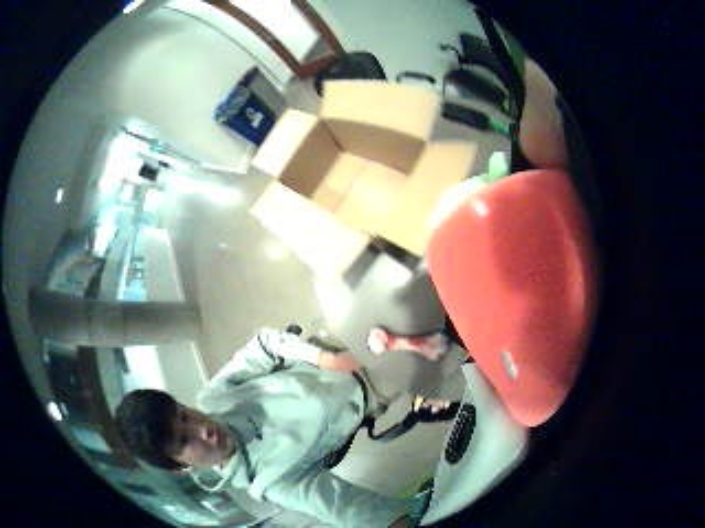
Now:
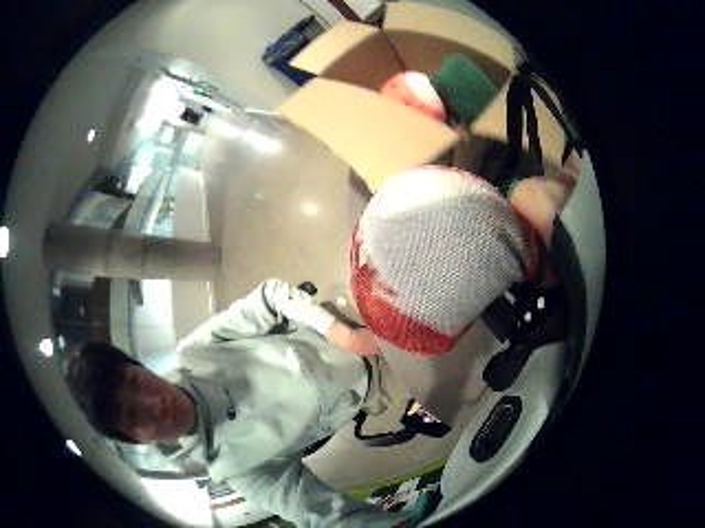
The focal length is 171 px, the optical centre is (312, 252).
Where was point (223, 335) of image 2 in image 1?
[235, 380]
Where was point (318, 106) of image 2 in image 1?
[277, 214]
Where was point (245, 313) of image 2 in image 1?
[249, 360]
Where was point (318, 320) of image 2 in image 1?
[308, 353]
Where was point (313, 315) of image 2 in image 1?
[304, 351]
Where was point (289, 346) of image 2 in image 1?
[291, 377]
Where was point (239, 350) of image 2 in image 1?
[251, 389]
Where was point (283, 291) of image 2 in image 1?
[275, 337]
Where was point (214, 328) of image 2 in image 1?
[227, 376]
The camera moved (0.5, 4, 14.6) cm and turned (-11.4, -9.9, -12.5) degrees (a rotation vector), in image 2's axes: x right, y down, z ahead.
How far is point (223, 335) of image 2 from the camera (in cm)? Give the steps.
In image 1: (235, 380)
Lens distortion: too large to triangulate
Estimated depth ≈ 43.9 cm
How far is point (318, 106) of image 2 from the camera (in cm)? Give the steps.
In image 1: (277, 214)
Lens distortion: too large to triangulate
Estimated depth ≈ 18.0 cm
